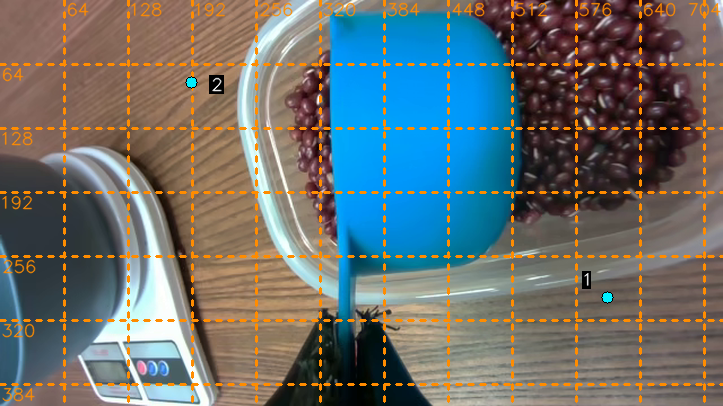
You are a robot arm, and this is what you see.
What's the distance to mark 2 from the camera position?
Approx. 25.5 cm.

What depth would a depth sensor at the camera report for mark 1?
Approx. 16.3 cm.

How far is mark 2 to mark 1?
Approx. 27.7 cm.

